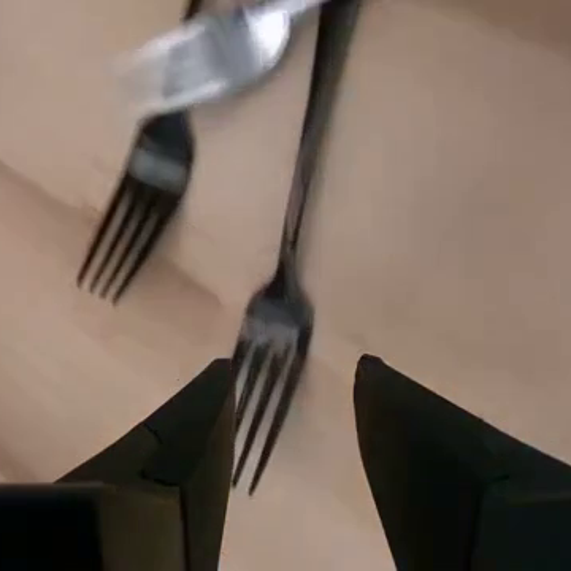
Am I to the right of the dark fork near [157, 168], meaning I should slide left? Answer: Yes.
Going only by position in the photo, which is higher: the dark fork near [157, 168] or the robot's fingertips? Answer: The dark fork near [157, 168].
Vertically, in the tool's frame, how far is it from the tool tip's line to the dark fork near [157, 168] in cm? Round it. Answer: Up 3 centimeters.
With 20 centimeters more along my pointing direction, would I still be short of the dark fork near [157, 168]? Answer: No.
